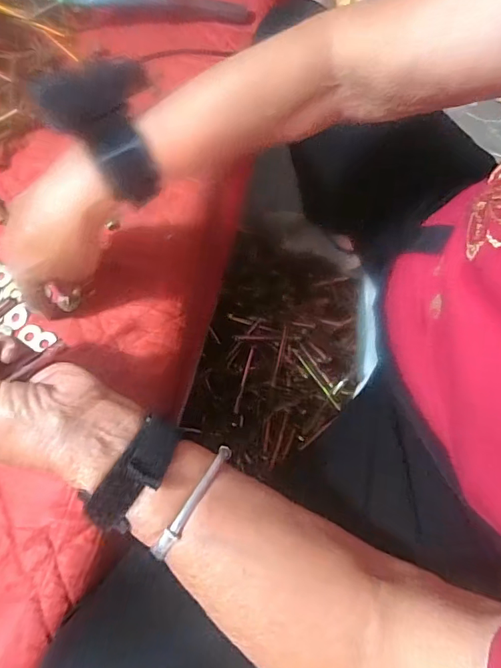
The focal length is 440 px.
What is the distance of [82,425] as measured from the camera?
10.71 inches

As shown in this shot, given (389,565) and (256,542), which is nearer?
(256,542)

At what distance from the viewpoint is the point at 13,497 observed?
363mm

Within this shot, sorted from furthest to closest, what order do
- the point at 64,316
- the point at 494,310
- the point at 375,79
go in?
the point at 64,316
the point at 494,310
the point at 375,79

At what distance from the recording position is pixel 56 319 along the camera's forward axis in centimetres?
40.3

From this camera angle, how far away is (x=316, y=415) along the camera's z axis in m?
0.705

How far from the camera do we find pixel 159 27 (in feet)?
1.633

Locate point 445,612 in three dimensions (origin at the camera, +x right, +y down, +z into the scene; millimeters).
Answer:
(99, 132, 258)

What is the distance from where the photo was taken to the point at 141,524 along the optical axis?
0.270m

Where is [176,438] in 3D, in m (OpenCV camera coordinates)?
(-0.048, 0.058, 0.298)

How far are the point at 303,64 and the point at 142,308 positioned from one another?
0.807 feet

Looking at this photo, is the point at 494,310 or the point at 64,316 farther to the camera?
the point at 64,316

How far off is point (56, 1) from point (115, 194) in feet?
1.311

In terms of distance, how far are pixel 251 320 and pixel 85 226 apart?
466 millimetres

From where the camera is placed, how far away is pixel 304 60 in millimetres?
256

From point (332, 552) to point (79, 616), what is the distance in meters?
0.175

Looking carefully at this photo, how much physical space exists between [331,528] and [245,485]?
6.4cm

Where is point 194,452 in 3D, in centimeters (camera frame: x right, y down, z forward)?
(-3.6, 6.5, 29.5)

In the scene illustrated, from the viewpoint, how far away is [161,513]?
26.9 centimetres

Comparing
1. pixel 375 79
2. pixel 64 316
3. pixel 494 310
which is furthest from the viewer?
pixel 64 316

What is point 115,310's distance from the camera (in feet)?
1.309

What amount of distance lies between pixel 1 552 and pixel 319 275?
63.1 centimetres
